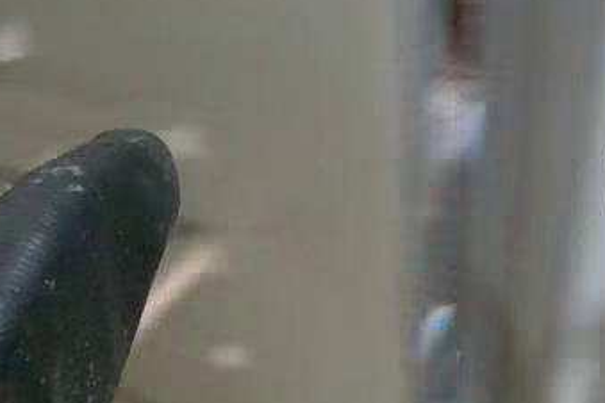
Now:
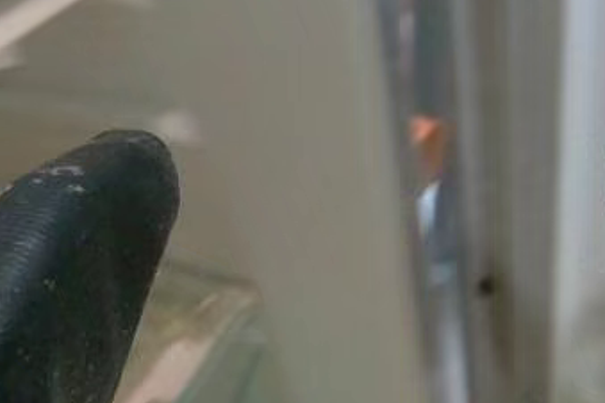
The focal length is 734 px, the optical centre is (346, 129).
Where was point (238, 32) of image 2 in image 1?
[265, 316]
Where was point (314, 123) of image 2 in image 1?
[320, 385]
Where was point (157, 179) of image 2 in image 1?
on the gripper
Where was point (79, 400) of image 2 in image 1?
on the gripper
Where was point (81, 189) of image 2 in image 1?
on the gripper
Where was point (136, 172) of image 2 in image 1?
on the gripper
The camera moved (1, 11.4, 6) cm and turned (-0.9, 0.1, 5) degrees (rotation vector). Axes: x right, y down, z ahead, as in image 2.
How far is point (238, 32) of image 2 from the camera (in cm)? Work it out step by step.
Match in image 1: (265, 316)
Lens distortion: small
With the camera's turn undone = (265, 316) rotated by (0.9, -0.1, -5) degrees = (280, 310)
Shift in y = 310 - 32 = 278 px
Pixels from centre = 310 - 129 = 181 px
Depth = (focal length × move down - pixels from centre × move ahead) / shift = (734 × 11.4 - 181 × 6) / 278 = (8367.6 - 1086) / 278 = 7281.6 / 278 = 26.2 cm
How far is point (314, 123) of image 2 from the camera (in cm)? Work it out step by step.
Match in image 1: (320, 385)
Lens distortion: small
With the camera's turn undone = (320, 385) rotated by (0.9, -0.1, -5) degrees = (341, 373)
Shift in y = 373 - 123 = 250 px
Pixels from centre = 373 - 129 = 244 px
Depth = (focal length × move down - pixels from centre × move ahead) / shift = (734 × 11.4 - 244 × 6) / 250 = (8367.6 - 1464) / 250 = 6903.6 / 250 = 27.6 cm
